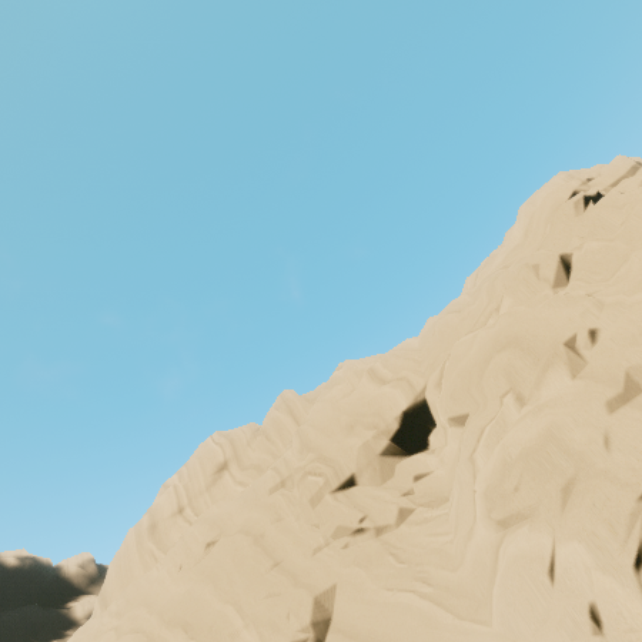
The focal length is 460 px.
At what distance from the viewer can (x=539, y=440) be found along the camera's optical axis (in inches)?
419

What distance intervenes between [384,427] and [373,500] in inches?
111

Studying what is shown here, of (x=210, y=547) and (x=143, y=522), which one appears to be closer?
(x=210, y=547)

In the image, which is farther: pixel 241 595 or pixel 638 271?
pixel 241 595

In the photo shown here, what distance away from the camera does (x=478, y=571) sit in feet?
37.7

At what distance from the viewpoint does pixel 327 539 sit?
642 inches

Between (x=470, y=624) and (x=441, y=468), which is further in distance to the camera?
(x=441, y=468)

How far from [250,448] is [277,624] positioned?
13.8 m

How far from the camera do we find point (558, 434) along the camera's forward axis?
409 inches

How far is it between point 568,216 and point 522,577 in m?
12.3

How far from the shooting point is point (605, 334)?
11.7 meters

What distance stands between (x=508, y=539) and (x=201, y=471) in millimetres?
19668

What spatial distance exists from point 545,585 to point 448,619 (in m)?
3.31

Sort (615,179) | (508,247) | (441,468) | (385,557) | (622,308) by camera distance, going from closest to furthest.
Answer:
(622,308), (385,557), (441,468), (615,179), (508,247)

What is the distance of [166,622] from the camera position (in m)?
15.3

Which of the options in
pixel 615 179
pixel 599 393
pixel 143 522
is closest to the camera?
pixel 599 393

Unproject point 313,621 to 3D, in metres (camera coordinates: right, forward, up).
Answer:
(-0.22, 13.41, -9.23)

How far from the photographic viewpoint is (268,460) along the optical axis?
24.9m

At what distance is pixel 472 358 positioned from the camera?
584 inches

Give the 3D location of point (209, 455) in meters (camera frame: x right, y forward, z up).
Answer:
(-6.60, 26.90, -8.14)

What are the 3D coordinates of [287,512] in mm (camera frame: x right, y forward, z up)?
(-1364, 18553, -8059)

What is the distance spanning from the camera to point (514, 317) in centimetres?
1408

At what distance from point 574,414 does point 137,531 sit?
22699mm
